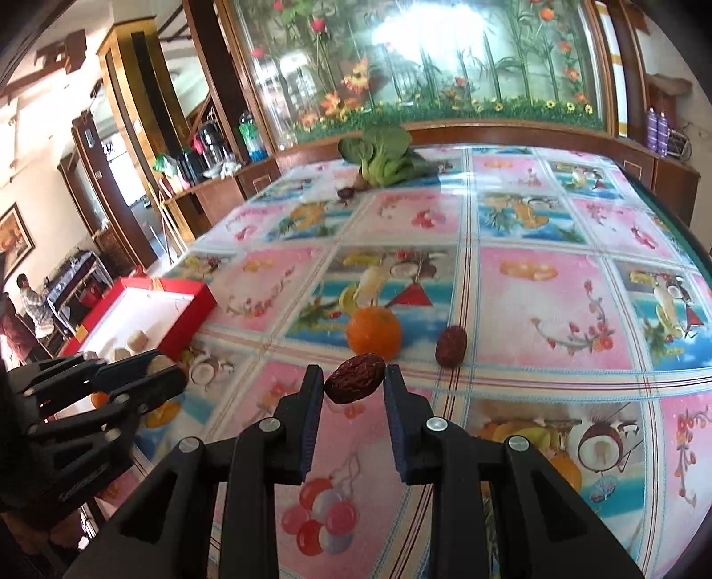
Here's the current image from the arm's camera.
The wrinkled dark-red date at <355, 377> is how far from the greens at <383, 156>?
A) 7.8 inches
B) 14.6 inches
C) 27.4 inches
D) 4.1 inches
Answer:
B
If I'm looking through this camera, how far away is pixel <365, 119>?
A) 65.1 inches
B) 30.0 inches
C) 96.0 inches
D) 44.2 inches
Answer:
D
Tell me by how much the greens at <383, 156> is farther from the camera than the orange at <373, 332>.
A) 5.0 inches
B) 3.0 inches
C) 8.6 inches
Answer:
C
